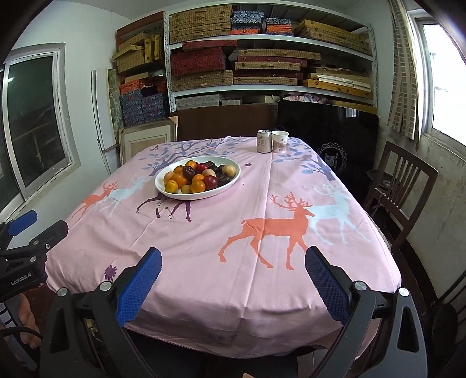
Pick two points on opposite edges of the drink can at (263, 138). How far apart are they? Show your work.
Real span ≈ 9.7 cm
Edges: (263, 129), (264, 153)
Span in pixels = √((264 - 263)² + (153 - 129)²) = 24 px
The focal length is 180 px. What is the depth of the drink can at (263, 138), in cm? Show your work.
Distance from the camera = focal length · real span / span in pixels = 180 · 9.7 / 24 = 72.7 cm
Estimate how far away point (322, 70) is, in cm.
116.4
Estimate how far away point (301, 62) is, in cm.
110.2
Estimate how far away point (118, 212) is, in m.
0.417
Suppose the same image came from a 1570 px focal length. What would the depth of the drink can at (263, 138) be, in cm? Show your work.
Distance from the camera = focal length · real span / span in pixels = 1570 · 9.7 / 24 = 634.5 cm
